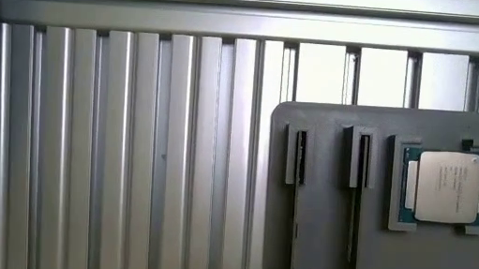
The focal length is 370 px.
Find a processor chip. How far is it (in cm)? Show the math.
Location: (449, 176)
Endpoints: (443, 222), (449, 151)
Size in pixels = sqrt((449 - 443)^2 + (222 - 151)^2) = 71 px
Physical size ≈ 4.2 cm
Depth = focal length * physical size / size in pixels = 370 * 4.2 / 71 = 21.9 cm
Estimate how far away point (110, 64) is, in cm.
23.7
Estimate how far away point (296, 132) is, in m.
0.214
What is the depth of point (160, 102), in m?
0.240
